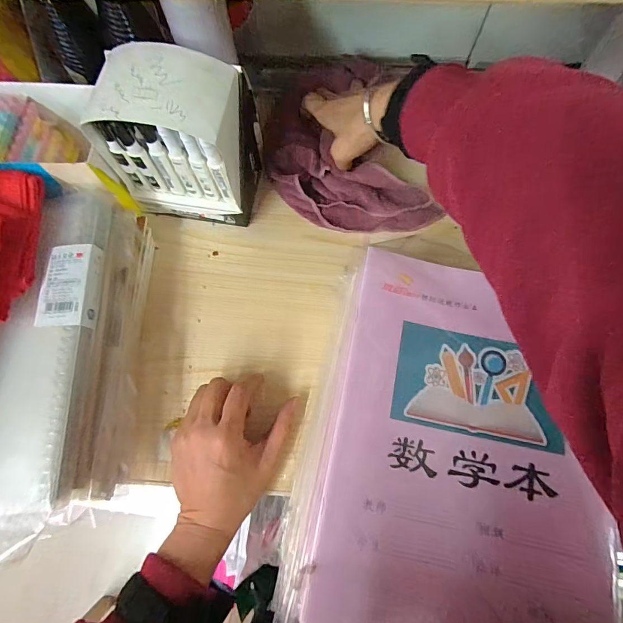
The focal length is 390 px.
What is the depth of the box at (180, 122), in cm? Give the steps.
Opposite edges: (167, 43), (167, 214)
True size: about 16.7 cm
Size in the image = 214 - 43 = 171 px
Distance = focal length * true size / size in the image = 390 * 16.7 / 171 = 38.1 cm
